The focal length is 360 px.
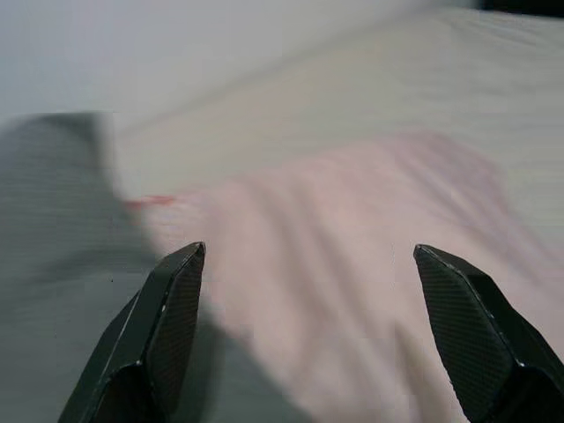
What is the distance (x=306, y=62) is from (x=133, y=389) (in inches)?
33.03

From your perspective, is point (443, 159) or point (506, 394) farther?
point (443, 159)

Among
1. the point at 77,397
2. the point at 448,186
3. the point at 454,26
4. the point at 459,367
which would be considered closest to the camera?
the point at 77,397

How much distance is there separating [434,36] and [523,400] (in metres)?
0.866

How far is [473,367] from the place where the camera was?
0.266 feet

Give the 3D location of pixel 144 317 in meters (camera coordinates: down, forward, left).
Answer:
(0.023, 0.075, 0.029)

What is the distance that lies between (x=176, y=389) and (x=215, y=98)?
2.532 ft

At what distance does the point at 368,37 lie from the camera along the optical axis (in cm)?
83.9

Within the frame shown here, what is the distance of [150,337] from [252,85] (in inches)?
30.83

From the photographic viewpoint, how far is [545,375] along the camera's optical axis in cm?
6.6

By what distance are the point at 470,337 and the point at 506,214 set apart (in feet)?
1.004

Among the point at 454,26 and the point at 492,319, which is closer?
the point at 492,319

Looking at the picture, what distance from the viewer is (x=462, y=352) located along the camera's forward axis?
86 mm

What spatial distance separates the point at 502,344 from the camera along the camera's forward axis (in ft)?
0.233

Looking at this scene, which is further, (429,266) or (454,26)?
(454,26)

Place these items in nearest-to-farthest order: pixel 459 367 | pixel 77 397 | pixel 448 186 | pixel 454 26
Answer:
pixel 77 397 < pixel 459 367 < pixel 448 186 < pixel 454 26

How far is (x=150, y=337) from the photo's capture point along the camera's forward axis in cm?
7.1

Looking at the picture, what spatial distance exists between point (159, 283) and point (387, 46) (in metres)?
0.837

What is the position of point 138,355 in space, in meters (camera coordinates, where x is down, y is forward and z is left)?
(0.028, 0.067, 0.026)

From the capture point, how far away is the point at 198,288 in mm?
104

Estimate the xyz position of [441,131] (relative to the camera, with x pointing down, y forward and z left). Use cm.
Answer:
(-10.2, 48.9, -21.7)

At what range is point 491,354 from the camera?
0.074 m

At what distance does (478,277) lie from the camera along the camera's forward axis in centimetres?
8.8
